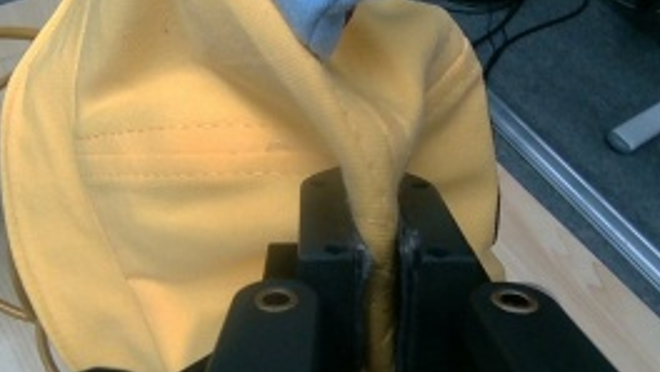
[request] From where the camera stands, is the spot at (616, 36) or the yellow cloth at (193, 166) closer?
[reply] the yellow cloth at (193, 166)
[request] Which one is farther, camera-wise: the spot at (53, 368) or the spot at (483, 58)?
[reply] The spot at (483, 58) is more distant.
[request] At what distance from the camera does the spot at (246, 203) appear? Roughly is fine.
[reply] 13cm, roughly.
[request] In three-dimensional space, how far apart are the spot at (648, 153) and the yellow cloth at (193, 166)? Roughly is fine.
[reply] Straight line: 153cm.
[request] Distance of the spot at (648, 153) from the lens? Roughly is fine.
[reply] Depth: 140cm.
